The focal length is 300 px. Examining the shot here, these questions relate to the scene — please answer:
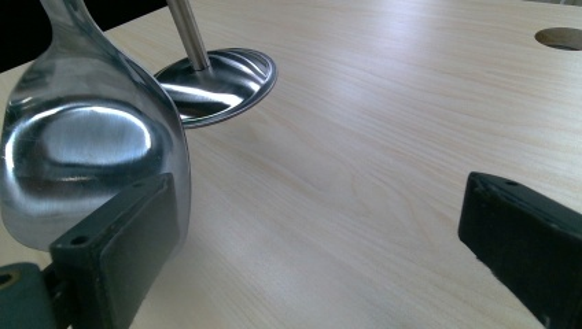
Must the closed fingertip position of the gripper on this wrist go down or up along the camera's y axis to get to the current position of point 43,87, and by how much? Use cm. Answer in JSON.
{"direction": "up", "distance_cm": 3.9}

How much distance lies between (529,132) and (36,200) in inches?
11.01

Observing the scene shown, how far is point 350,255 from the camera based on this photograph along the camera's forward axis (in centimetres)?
15.8

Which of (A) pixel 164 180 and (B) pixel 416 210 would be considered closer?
(A) pixel 164 180

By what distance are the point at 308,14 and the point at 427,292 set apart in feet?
1.25

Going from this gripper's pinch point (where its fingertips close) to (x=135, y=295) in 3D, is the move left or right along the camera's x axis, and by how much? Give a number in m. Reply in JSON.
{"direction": "left", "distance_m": 0.045}

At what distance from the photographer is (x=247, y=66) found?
309 millimetres

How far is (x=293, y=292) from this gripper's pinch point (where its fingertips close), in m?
0.07

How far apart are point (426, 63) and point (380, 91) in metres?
0.06

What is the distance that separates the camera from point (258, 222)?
0.593 feet

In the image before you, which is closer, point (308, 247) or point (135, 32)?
point (308, 247)

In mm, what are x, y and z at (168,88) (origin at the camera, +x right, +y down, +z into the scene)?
(-124, -77, 302)

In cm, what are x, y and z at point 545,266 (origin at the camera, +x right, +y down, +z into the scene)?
(5.8, 2.3, 6.8)

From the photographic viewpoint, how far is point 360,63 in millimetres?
297

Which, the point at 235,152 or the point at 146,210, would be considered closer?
the point at 146,210

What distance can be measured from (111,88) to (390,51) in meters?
0.27

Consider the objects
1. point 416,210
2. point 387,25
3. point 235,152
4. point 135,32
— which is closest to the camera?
point 416,210

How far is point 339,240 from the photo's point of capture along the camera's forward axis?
165mm

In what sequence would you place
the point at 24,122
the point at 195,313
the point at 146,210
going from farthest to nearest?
the point at 195,313 > the point at 24,122 > the point at 146,210

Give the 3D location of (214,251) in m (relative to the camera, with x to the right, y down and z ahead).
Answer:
(-0.043, 0.050, 0.171)

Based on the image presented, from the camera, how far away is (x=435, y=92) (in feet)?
0.81

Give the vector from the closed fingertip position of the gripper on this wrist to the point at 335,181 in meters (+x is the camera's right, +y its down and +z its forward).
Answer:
(0.021, 0.005, 0.083)

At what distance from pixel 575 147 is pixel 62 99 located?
11.26 inches

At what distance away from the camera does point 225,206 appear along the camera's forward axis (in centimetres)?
19.3

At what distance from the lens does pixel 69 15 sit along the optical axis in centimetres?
11.8

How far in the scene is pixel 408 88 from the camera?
256 mm

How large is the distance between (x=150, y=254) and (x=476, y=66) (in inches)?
11.84
